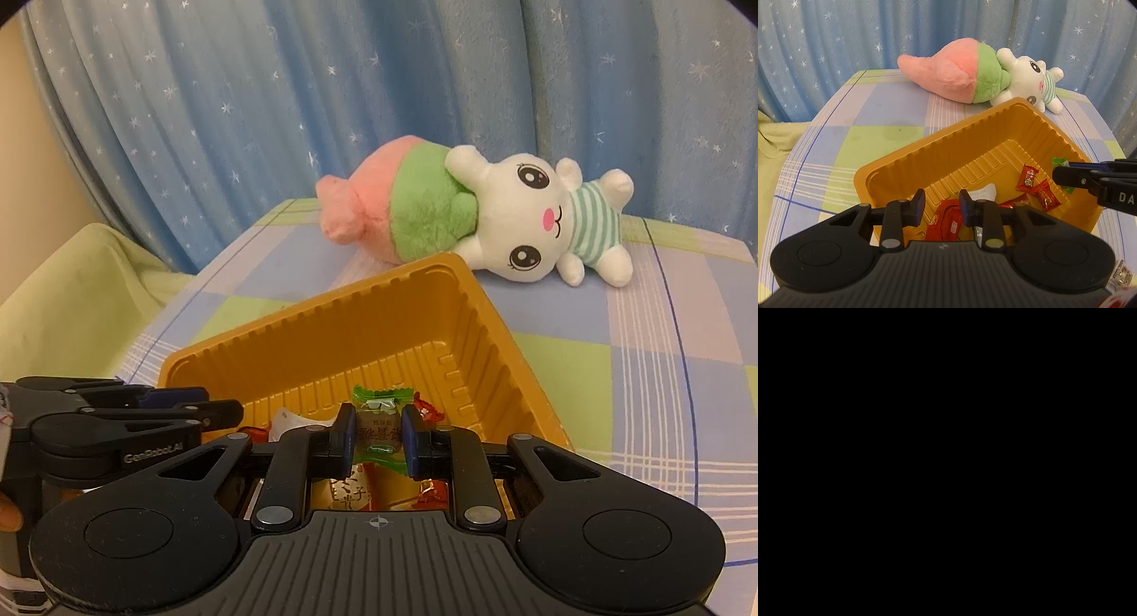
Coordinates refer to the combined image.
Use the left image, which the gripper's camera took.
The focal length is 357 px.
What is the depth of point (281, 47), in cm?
43.9
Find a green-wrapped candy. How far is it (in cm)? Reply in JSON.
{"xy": [379, 424], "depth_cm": 13.4}
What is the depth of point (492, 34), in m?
0.298
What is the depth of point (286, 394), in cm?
30.2
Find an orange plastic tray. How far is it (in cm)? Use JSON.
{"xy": [308, 323], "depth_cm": 27.3}
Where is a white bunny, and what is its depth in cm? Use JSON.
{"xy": [474, 218], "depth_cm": 31.1}
